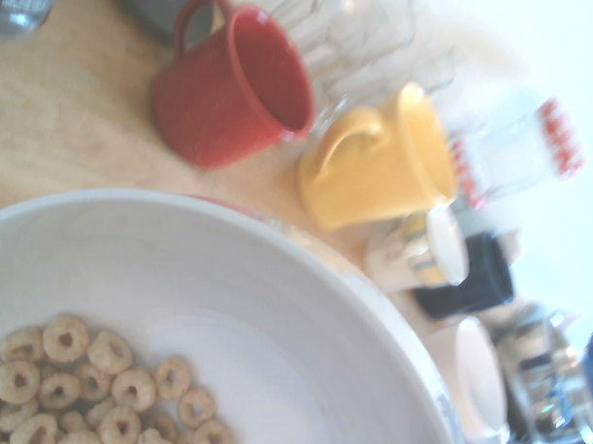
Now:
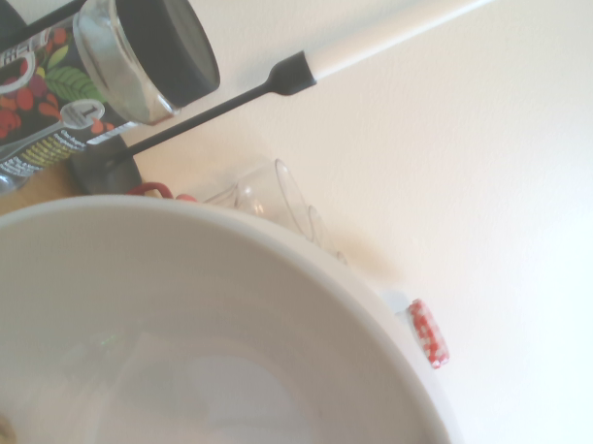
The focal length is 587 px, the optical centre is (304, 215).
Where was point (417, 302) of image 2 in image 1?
[550, 102]
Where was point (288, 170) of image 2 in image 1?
out of view
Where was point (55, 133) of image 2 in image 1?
out of view
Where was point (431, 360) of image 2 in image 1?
[563, 168]
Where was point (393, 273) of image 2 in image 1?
[521, 68]
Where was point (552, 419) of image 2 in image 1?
out of view
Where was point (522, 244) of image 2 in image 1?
out of view
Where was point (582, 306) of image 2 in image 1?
out of view
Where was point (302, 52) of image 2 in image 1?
out of view
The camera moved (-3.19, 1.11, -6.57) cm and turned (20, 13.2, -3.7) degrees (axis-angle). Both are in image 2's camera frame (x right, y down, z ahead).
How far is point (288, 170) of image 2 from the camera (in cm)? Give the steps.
Same point in image 1: out of view, so can't triangulate
Estimated depth ≈ 60.9 cm
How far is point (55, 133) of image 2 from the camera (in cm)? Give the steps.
Same point in image 1: out of view, so can't triangulate
Estimated depth ≈ 31.1 cm
